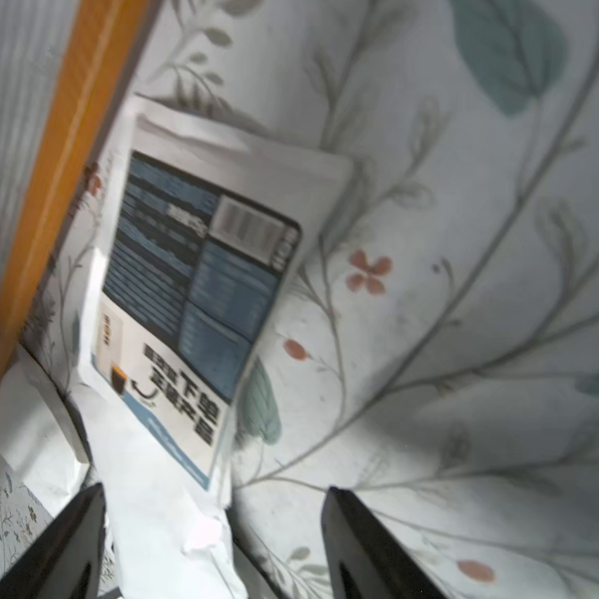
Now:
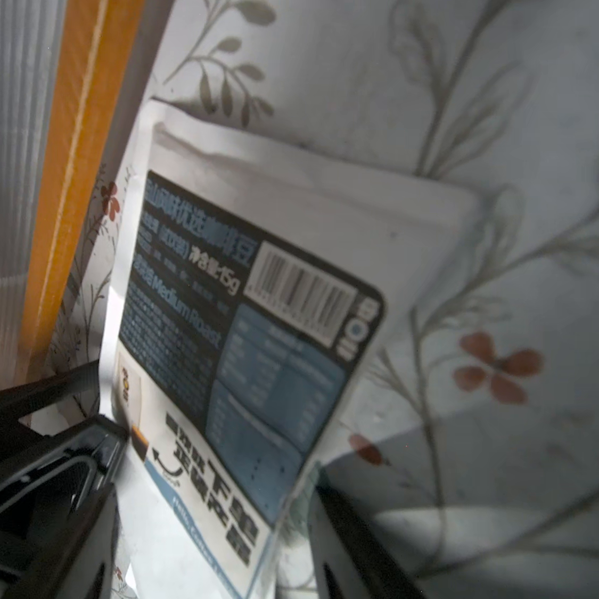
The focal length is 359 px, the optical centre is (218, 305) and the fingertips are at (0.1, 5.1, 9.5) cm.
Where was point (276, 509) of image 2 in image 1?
[232, 387]
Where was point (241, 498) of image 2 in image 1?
[206, 390]
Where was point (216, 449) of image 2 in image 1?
[187, 359]
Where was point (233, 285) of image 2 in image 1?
[201, 229]
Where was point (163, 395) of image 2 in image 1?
[141, 329]
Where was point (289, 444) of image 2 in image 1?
[241, 337]
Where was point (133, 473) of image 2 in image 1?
[110, 413]
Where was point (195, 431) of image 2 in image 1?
[169, 350]
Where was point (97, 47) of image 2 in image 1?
[103, 51]
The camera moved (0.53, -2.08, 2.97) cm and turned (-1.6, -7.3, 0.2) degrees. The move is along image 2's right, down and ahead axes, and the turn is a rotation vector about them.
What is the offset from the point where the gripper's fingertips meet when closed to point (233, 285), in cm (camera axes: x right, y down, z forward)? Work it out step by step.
Same point in image 1: (201, 229)
Lens distortion: small, but non-square pixels can throw off triangulation
Estimated depth: about 9.1 cm
Right of the camera = (x - centre x) * depth / focal length = (233 - 218) * 9.1 / 359 = 0.4 cm
Down from the camera = (y - centre y) * depth / focal length = (285 - 305) * 9.1 / 359 = -0.5 cm
From the fingertips = (right, down, depth) - fingertips = (0.4, -0.5, 9.1) - (0.1, 5.1, 9.5) = (0.3, -5.6, -0.4) cm
If I closed now, would that point be between the fingertips? no
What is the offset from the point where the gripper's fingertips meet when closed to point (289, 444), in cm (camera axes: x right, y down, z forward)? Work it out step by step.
Same point in image 1: (241, 337)
Lens distortion: small
Corrected for the turn = (241, 337) rotated by (1.6, 7.3, -0.2) degrees = (288, 327)
Shift in y = 327 - 444 = -117 px
Pixels from centre = 327 - 305 = 22 px
Depth = (focal length * move down - pixels from centre * move ahead) / shift = (359 * (-2.08) - 22 * 2.97) / (-117) = (-746.72 - 65.34) / (-117) = -812.06 / (-117) = 6.9 cm
Right of the camera: about 1.4 cm
Down from the camera: about 2.5 cm
From the fingertips = (right, down, depth) - fingertips = (1.4, 2.5, 6.9) - (0.1, 5.1, 9.5) = (1.3, -2.6, -2.6) cm
If I closed now, would that point be between the fingertips? no
